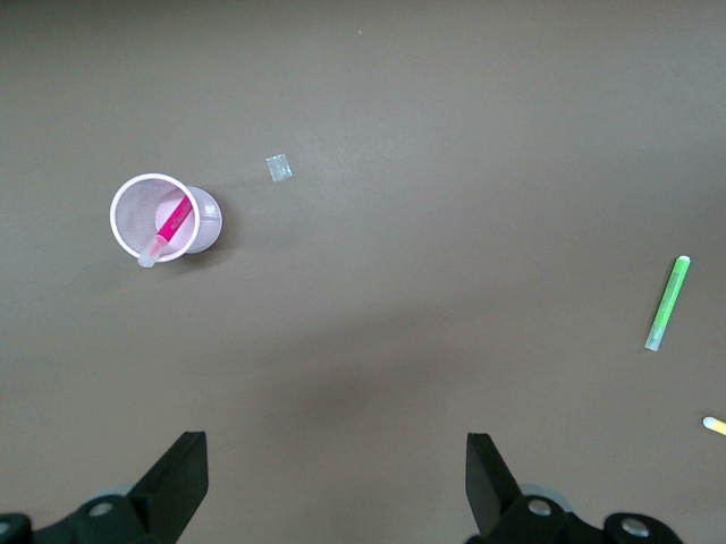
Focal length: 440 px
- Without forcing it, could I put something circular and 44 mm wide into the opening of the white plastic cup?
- yes
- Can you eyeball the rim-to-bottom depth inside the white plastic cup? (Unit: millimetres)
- 87 mm
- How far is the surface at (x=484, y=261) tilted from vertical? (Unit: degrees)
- 90 deg
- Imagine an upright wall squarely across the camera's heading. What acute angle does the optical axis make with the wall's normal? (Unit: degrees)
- 84 deg
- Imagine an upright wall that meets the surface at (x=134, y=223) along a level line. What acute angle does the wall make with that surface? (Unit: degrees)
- 4 deg
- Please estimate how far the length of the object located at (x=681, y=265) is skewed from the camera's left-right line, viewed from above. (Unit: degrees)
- 75 deg
